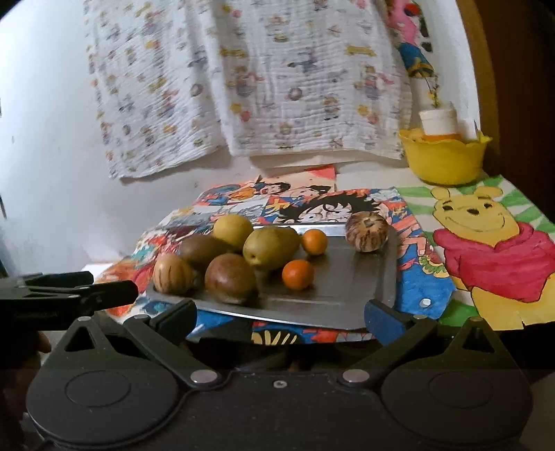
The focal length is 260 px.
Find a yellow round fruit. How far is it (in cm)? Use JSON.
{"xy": [232, 229], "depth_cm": 36.2}
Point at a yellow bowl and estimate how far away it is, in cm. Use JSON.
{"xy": [447, 162], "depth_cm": 39.4}
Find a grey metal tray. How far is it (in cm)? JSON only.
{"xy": [349, 278], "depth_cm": 27.5}
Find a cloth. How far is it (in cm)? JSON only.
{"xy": [187, 78], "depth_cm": 56.9}
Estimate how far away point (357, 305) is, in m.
0.23
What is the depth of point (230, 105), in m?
0.55
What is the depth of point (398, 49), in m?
0.44
